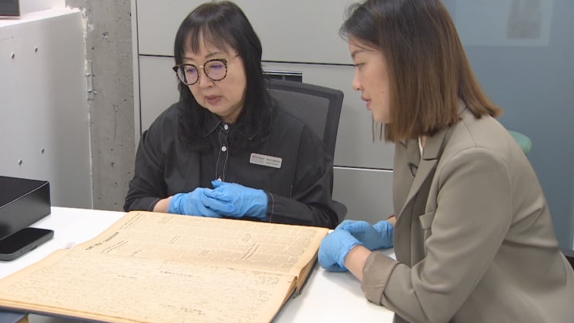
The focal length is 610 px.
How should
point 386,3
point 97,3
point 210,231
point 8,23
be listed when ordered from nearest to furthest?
point 386,3
point 210,231
point 8,23
point 97,3

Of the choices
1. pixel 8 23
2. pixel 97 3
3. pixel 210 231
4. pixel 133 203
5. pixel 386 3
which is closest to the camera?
pixel 386 3

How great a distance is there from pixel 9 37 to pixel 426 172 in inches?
58.6

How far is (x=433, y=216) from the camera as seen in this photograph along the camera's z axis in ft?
3.57

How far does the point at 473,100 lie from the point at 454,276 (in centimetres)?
33

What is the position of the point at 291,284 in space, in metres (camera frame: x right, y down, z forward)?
(0.01, 0.21, 1.06)

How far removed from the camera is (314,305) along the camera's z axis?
3.51 ft

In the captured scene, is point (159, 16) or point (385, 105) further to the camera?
point (159, 16)

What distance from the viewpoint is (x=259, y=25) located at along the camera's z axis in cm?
217

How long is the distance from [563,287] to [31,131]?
175 centimetres

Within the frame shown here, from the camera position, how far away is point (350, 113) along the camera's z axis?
2174 mm

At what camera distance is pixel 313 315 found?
3.40ft

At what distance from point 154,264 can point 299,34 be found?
1224mm

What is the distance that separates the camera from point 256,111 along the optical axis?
1.72 m

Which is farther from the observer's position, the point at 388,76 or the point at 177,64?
the point at 177,64

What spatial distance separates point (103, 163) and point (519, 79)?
1675 millimetres

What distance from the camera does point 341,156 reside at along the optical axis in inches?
87.4

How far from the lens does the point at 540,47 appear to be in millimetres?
2099

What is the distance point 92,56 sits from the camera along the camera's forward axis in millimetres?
2472

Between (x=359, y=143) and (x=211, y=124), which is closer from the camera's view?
(x=211, y=124)

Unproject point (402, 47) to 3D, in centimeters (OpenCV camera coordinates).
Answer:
(20, -20, 107)

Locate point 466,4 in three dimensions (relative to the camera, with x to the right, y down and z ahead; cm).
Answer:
(62, -54, 211)

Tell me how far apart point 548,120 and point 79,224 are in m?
1.60
